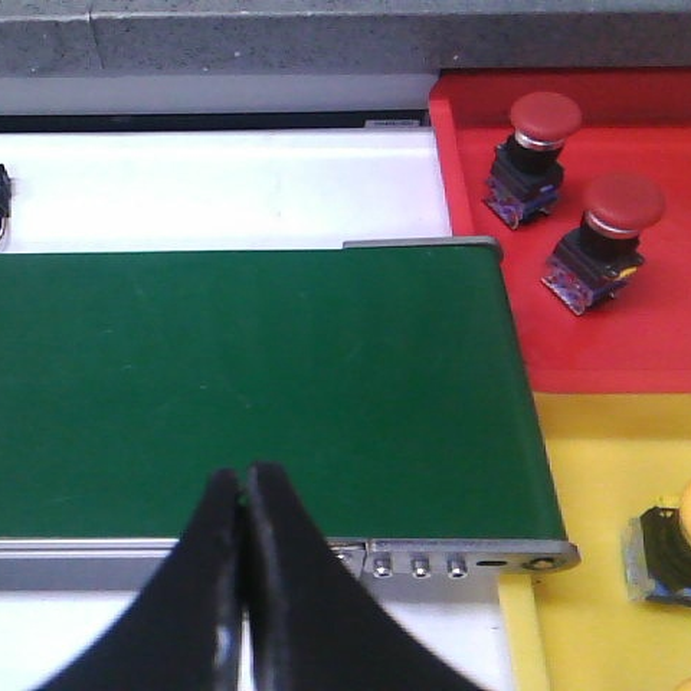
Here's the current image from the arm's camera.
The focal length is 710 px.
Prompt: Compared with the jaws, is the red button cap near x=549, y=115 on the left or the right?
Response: Right, as far as I can tell.

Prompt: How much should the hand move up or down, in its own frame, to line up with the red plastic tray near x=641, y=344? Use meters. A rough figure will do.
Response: Move the gripper 0.07 meters down.

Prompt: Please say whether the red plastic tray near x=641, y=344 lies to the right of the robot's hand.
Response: yes

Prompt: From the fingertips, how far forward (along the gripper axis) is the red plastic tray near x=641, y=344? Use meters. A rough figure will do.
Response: That'd be 0.27 meters.

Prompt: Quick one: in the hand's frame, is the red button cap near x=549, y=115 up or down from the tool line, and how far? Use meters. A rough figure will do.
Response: Shift 0.04 meters up.

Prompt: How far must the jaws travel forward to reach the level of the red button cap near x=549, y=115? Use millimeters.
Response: Estimated 310 millimeters.

